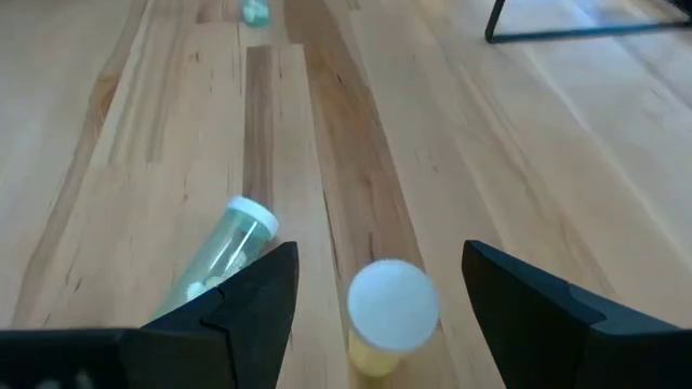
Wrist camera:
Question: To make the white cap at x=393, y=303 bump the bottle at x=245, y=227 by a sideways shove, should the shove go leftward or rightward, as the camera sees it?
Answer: Leftward.

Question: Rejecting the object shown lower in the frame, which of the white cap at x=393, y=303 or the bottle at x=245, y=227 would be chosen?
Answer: The bottle.

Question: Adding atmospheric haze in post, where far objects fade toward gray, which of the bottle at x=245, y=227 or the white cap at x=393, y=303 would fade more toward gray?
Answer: The bottle.

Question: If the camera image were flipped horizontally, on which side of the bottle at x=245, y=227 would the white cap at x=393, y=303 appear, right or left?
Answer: Left.

